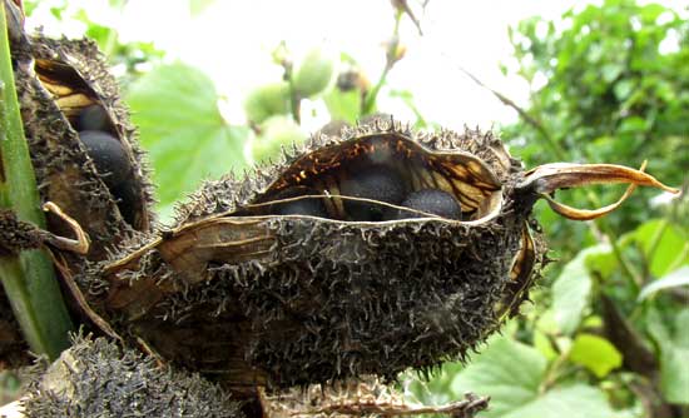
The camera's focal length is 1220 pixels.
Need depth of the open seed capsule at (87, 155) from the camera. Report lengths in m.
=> I'd say 0.098 m.
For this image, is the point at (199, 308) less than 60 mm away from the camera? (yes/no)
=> No.
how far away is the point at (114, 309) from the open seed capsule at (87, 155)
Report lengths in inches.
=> Around 0.5 in.
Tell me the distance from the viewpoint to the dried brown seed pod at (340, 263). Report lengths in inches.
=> Approximately 3.4 in.
